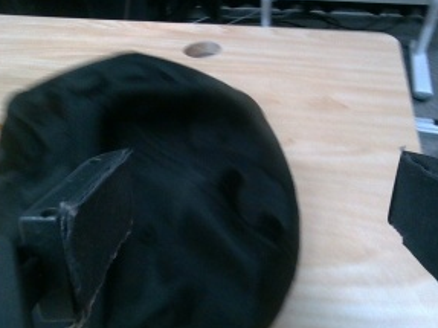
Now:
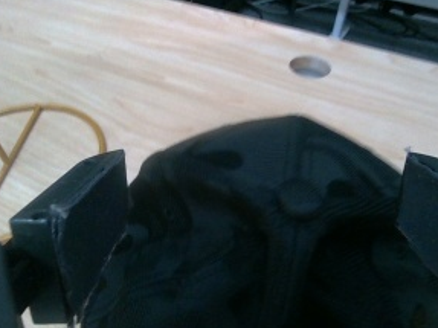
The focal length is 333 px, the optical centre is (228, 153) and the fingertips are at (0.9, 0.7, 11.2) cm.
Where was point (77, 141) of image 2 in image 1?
out of view
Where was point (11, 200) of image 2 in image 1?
out of view
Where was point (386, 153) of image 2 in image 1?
[263, 100]
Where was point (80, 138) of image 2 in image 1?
out of view
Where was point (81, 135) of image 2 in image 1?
out of view
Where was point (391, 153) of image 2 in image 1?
[268, 100]
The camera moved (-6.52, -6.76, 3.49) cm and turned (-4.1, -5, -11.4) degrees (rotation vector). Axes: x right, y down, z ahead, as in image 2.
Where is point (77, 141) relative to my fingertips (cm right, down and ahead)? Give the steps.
In image 1: out of view, so can't triangulate
Depth ≈ 30.9 cm
Right of the camera = (x - centre x) · depth / focal length = (77 - 228) · 30.9 / 333 = -14.0 cm
Down from the camera = (y - centre y) · depth / focal length = (141 - 153) · 30.9 / 333 = -1.1 cm
From the fingertips = (right, down, depth) - fingertips = (-14.0, -1.1, 30.9) - (0.9, 0.7, 11.2) = (-14.9, -1.8, 19.7) cm
Would closing now pinch that exact spot? no
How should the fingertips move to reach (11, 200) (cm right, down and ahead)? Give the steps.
In image 1: out of view, so can't triangulate
Depth ≈ 26.2 cm
Right of the camera = (x - centre x) · depth / focal length = (11 - 228) · 26.2 / 333 = -17.1 cm
Down from the camera = (y - centre y) · depth / focal length = (200 - 153) · 26.2 / 333 = 3.7 cm
From the fingertips = (right, down, depth) - fingertips = (-17.1, 3.7, 26.2) - (0.9, 0.7, 11.2) = (-18.0, 3.0, 15.0) cm
Would closing now pinch that exact spot? no
